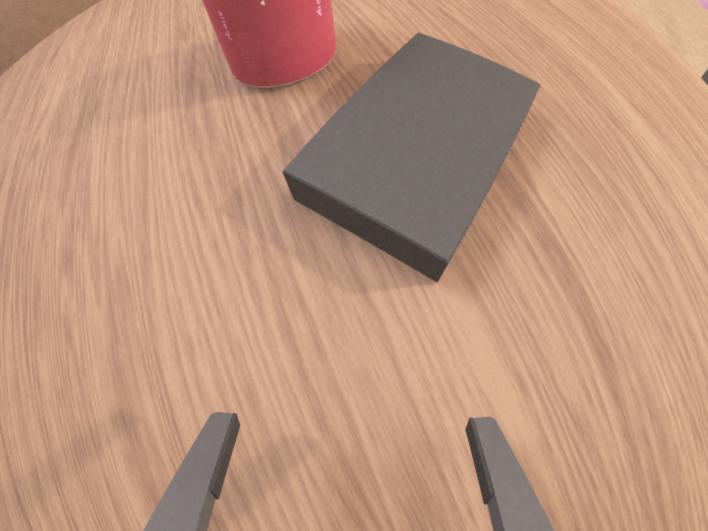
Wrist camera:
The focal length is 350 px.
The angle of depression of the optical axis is 70°.
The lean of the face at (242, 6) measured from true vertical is 0°.
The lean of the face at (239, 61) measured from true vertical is 0°.
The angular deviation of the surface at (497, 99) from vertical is 90°.
